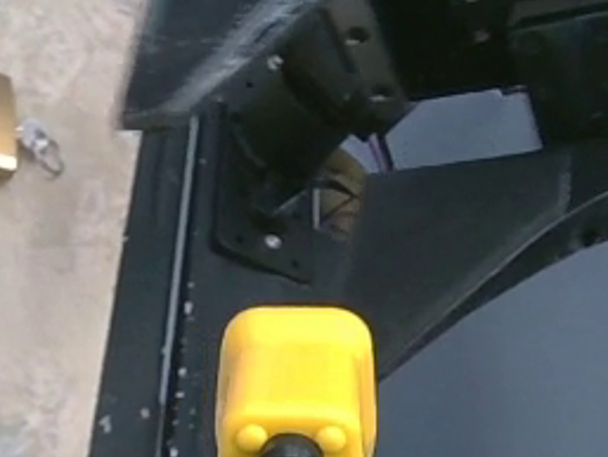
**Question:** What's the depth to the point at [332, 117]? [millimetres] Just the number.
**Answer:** 571

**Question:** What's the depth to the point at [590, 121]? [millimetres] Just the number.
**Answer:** 242

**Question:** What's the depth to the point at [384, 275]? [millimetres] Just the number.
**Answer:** 241

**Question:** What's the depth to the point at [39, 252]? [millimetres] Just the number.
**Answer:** 477

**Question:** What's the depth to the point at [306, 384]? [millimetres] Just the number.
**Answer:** 150

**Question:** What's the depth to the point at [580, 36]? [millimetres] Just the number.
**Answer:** 225

